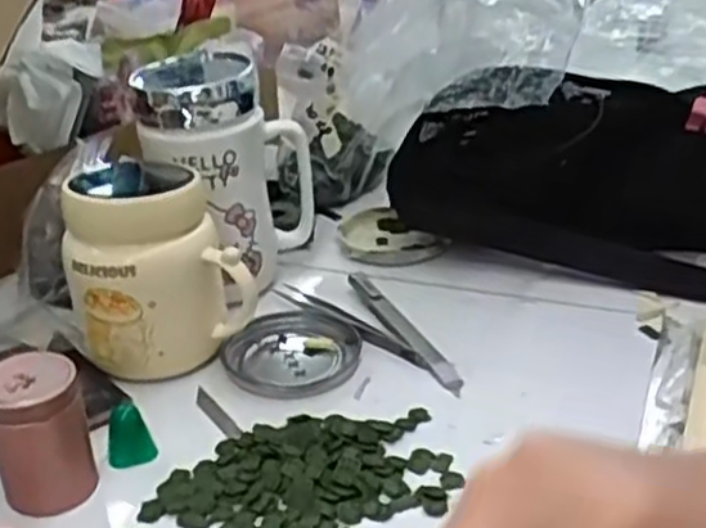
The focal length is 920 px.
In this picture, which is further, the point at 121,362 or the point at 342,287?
the point at 342,287

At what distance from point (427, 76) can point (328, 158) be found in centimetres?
12.3

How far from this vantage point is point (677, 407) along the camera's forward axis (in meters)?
0.478

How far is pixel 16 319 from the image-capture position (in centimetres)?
57.7

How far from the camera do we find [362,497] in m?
0.420

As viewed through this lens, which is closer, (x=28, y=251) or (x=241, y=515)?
(x=241, y=515)

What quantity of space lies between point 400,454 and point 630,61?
1.449ft

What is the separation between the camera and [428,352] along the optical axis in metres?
0.520

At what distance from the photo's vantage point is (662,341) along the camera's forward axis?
539 mm

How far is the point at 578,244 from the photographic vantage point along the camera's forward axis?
0.601 metres

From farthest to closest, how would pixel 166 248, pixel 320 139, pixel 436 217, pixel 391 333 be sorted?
pixel 320 139, pixel 436 217, pixel 391 333, pixel 166 248

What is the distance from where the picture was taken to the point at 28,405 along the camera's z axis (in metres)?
0.393

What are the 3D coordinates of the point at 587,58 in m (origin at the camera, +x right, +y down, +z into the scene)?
(0.180, -0.158, 0.750)

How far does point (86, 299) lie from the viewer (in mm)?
491

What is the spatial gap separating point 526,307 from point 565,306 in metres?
0.023

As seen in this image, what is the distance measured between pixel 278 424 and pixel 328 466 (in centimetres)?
5.2

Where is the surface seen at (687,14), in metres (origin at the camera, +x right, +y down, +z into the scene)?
(0.263, -0.195, 0.774)

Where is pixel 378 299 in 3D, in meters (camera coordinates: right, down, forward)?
(0.016, 0.023, 0.577)

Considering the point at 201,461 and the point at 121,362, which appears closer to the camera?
the point at 201,461

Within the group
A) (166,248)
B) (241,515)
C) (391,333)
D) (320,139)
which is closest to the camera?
(241,515)

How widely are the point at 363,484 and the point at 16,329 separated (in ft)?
0.871

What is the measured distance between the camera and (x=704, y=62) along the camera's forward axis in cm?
81.7

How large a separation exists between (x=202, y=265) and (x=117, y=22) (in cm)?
57.6
